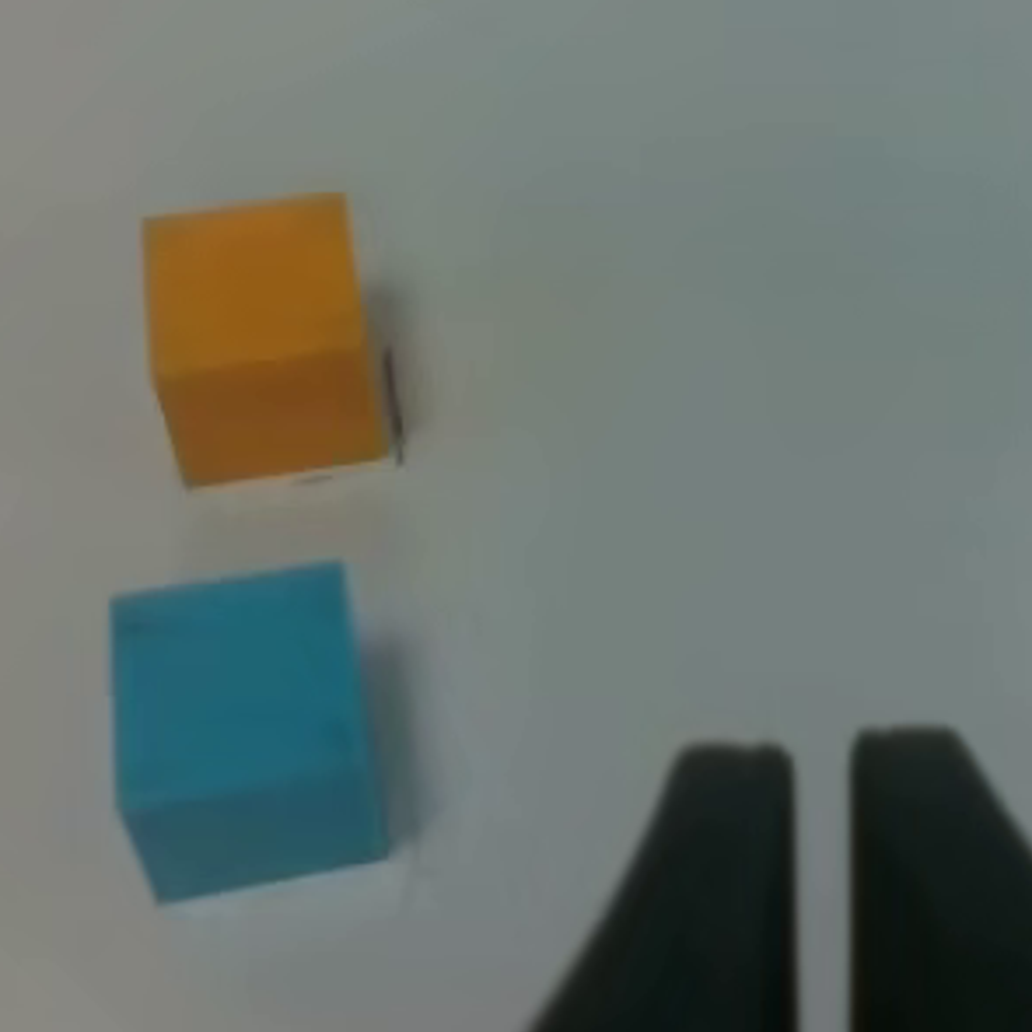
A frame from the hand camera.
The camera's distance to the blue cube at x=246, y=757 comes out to 35.8 cm.
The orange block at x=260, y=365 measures 4.0 cm across.
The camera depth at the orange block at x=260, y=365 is 41.0 cm.
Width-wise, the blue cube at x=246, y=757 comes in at 4.1 cm.
